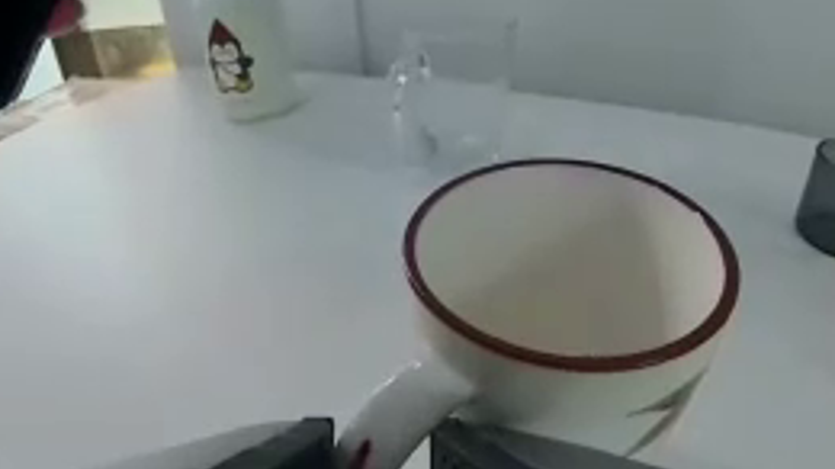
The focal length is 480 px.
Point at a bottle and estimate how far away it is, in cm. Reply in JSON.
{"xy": [239, 14], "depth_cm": 41.5}
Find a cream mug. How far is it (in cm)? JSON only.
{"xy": [573, 293], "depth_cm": 12.8}
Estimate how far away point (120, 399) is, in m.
0.195
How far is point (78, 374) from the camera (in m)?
0.210
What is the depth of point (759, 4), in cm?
40.5
